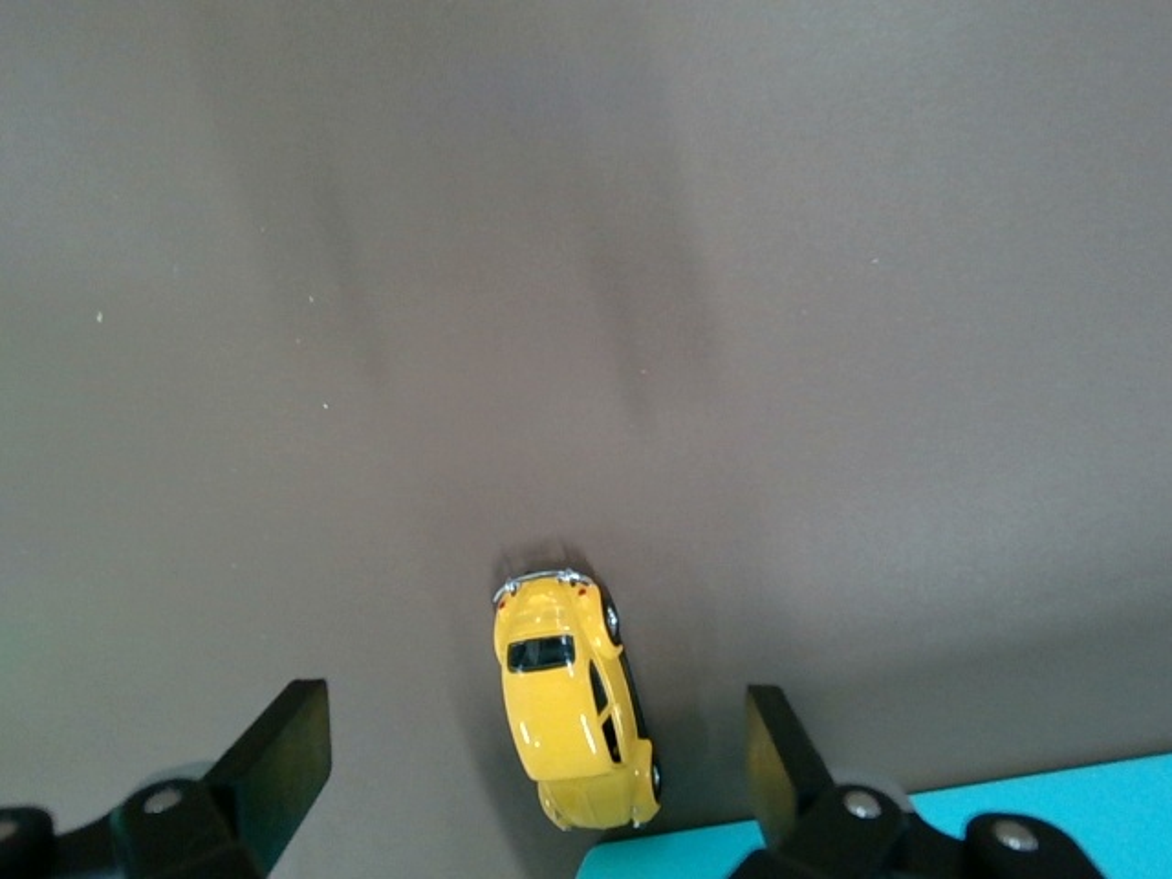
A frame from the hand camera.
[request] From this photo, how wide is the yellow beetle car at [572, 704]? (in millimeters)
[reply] Looks like 49 millimeters.
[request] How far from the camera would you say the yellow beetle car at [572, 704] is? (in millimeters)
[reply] The depth is 253 millimeters.
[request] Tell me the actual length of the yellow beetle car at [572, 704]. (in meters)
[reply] 0.101 meters.
